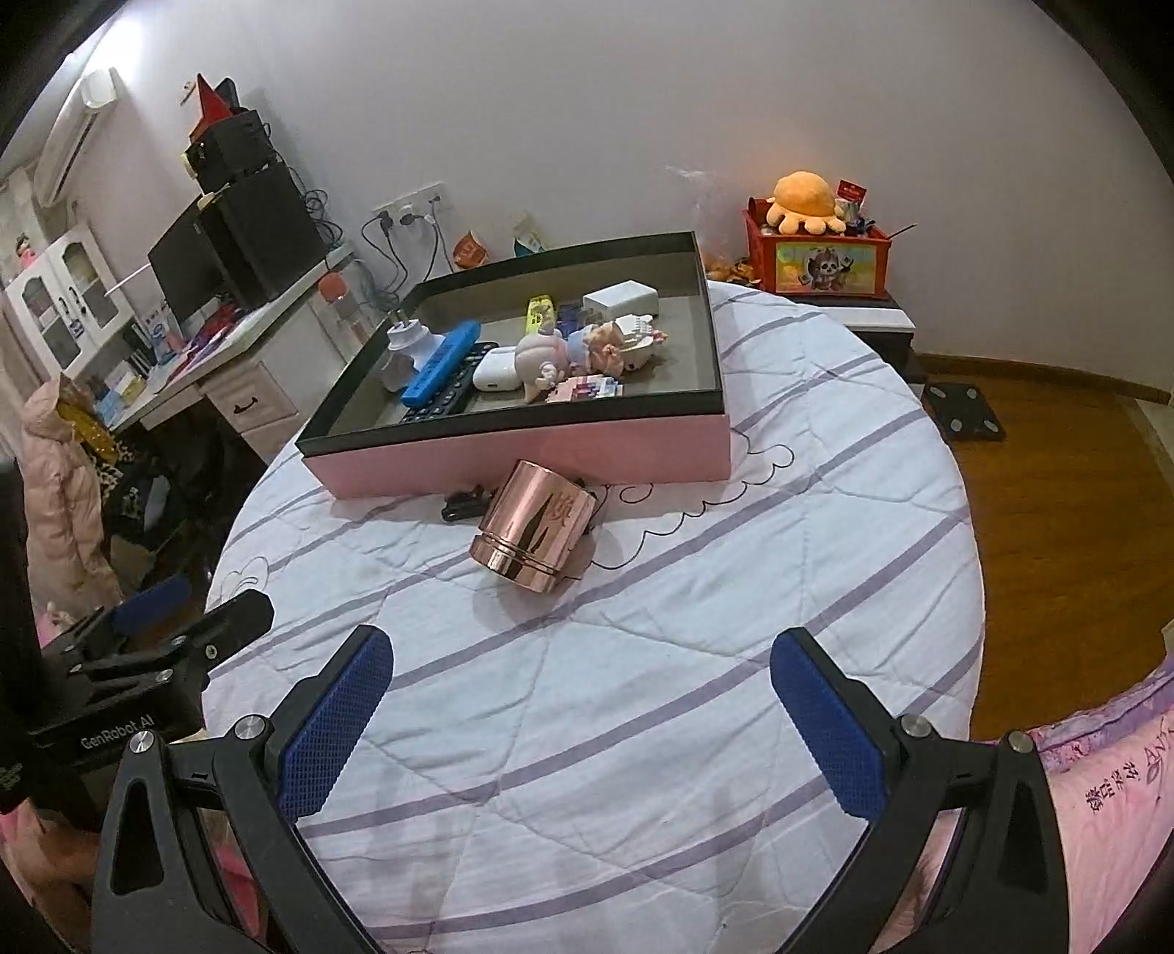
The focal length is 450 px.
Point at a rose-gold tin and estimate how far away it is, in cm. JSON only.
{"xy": [536, 525], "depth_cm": 20.1}
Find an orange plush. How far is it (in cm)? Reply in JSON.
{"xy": [804, 202], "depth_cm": 73.1}
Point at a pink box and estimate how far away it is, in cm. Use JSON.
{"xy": [588, 448], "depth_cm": 23.4}
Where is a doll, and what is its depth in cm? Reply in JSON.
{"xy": [580, 349], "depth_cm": 28.0}
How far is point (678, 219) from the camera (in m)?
0.935
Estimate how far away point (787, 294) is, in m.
0.887
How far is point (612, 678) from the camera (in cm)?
18.4
